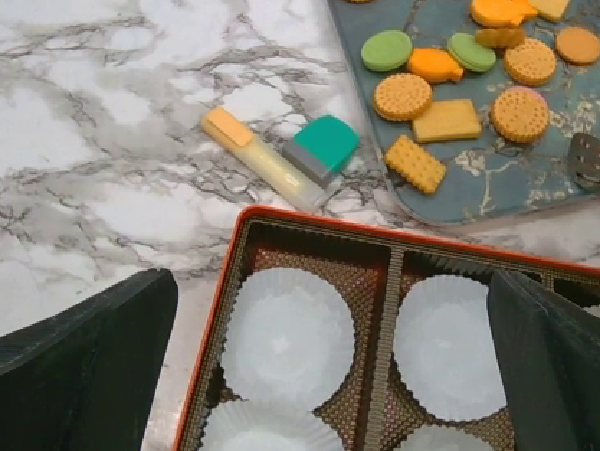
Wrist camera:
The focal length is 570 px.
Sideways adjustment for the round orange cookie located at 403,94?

46 mm right

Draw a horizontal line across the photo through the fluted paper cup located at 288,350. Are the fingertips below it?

no

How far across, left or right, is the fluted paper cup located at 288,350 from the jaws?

38 mm left

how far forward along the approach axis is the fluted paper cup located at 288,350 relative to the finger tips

89 mm

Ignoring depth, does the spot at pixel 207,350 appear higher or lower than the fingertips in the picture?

lower

